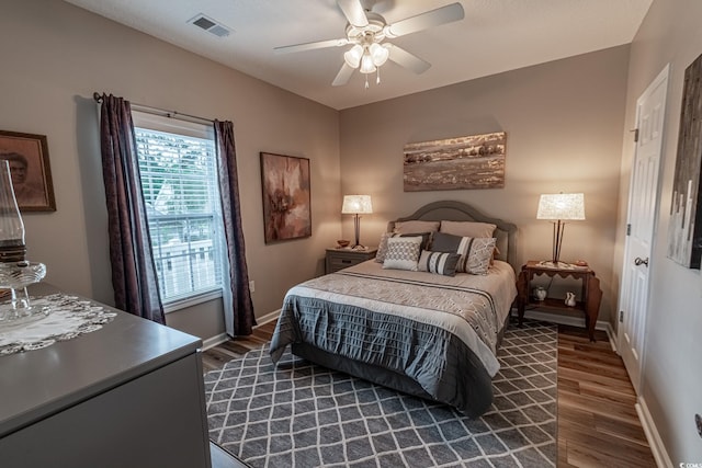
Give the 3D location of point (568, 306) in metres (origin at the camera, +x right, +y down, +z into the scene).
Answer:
(2.09, 0.69, 3.04)

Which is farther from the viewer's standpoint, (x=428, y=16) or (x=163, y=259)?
(x=163, y=259)

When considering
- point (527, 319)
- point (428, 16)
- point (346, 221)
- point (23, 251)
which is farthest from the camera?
point (346, 221)

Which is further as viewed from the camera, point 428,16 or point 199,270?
point 199,270

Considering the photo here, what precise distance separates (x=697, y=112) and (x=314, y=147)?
3480 millimetres

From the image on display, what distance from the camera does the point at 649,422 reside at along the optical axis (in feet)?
5.89

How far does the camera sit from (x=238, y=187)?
10.3ft

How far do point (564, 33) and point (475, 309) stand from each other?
2420mm

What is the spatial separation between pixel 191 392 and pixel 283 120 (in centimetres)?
330

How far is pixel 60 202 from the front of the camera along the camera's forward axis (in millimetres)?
2053

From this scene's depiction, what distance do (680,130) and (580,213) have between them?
1354 mm

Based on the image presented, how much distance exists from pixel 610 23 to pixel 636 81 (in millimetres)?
512

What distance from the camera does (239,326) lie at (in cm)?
319

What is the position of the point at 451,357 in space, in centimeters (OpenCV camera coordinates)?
(59, 73, 186)

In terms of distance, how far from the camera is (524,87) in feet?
10.9

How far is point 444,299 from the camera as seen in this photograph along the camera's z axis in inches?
87.4

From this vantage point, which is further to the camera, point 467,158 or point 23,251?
point 467,158

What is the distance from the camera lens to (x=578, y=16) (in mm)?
2393

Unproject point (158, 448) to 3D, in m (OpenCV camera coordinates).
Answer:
(-0.53, 0.59, 0.87)

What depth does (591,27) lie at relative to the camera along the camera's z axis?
2.55 m

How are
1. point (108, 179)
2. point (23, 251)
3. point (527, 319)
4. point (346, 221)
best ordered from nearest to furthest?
point (23, 251) → point (108, 179) → point (527, 319) → point (346, 221)

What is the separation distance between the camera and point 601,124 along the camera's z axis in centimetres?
302

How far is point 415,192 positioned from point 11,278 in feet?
12.0
